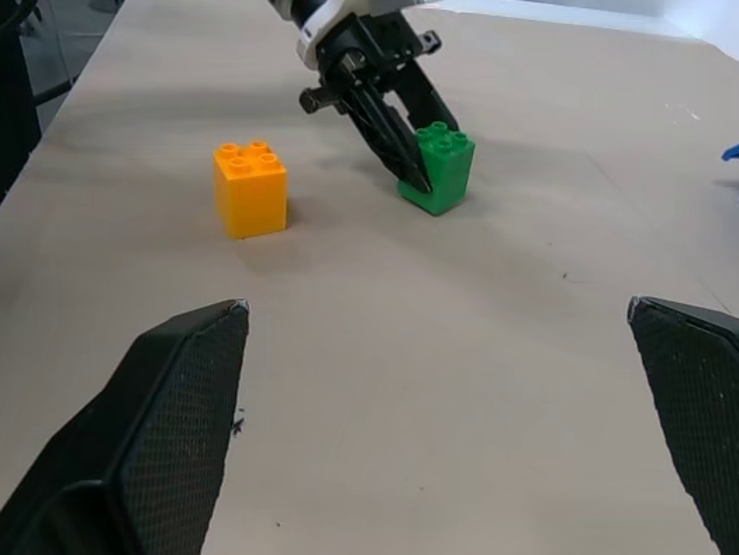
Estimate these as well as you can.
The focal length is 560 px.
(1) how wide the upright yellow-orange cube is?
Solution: roughly 3.9 cm
